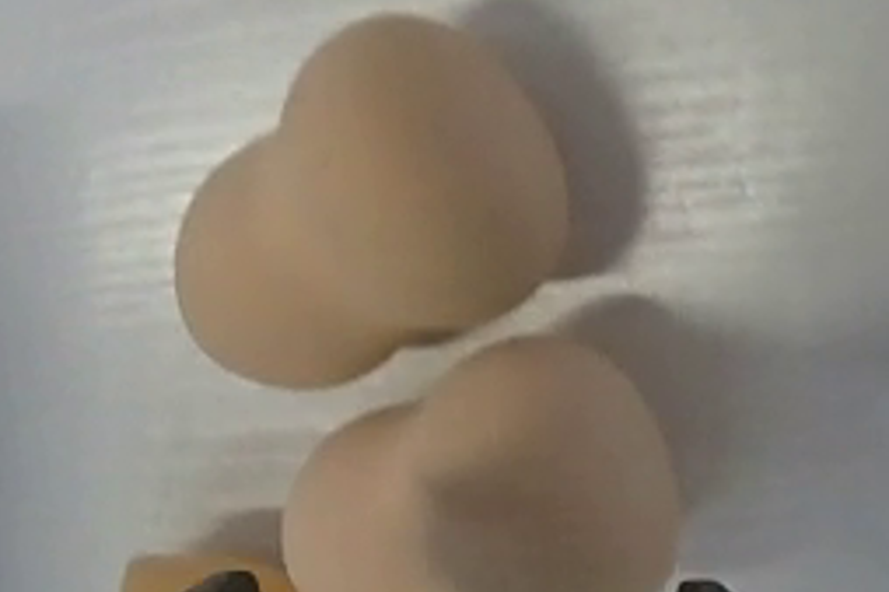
the peach egg-shaped sponge located at x=393, y=218 longest visible dimension = 5.2 centimetres
the peach egg-shaped sponge located at x=393, y=218 width estimate = 3.2 centimetres
